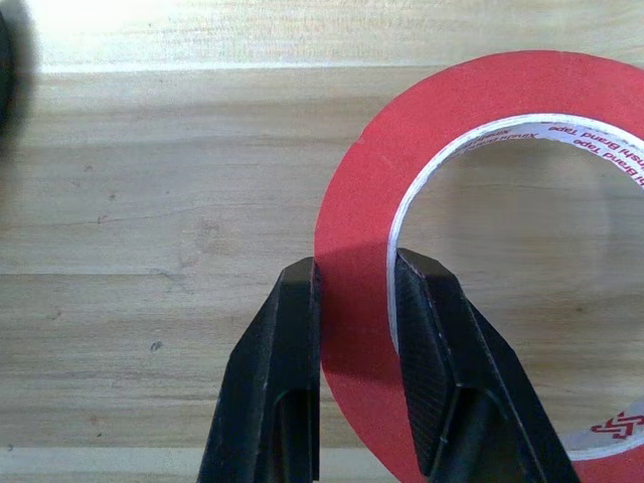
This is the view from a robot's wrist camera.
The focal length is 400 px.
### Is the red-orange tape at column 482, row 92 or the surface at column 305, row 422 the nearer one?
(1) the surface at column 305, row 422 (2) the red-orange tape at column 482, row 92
1

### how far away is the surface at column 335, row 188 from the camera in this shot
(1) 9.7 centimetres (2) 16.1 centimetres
1

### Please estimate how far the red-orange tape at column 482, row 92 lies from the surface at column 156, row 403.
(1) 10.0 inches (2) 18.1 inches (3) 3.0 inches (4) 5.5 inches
4

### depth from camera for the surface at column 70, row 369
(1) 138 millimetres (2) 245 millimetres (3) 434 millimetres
1

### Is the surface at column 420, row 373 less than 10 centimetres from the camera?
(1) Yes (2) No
1

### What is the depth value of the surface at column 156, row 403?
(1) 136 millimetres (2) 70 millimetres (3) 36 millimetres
1

